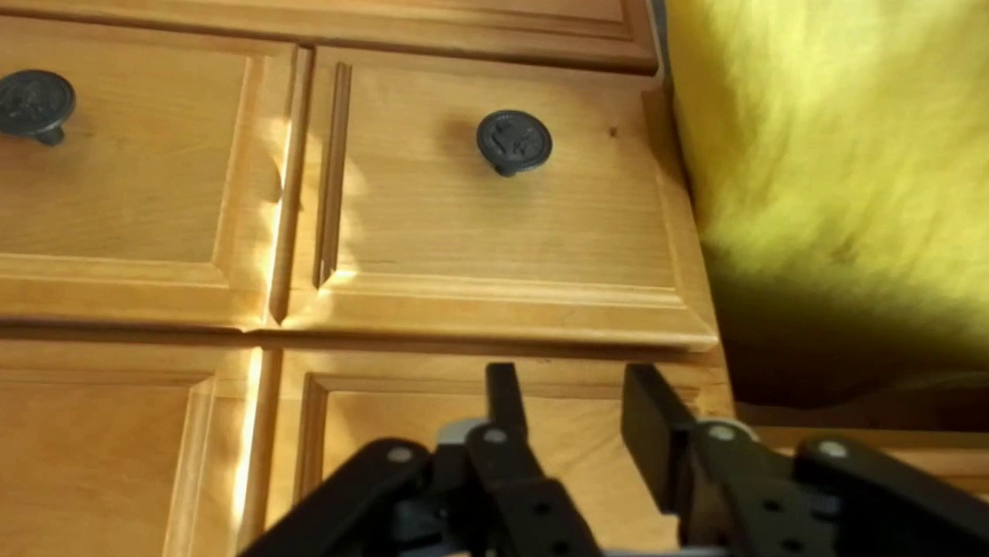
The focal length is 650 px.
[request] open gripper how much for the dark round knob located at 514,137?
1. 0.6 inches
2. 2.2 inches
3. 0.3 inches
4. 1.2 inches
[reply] 4
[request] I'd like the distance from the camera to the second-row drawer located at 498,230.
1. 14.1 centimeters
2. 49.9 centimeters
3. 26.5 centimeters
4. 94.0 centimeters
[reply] 3
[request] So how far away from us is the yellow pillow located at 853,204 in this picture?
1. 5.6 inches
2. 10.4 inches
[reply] 2
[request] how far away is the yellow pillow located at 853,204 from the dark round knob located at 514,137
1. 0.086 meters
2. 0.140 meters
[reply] 2
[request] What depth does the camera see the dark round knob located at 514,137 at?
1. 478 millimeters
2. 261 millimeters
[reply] 2
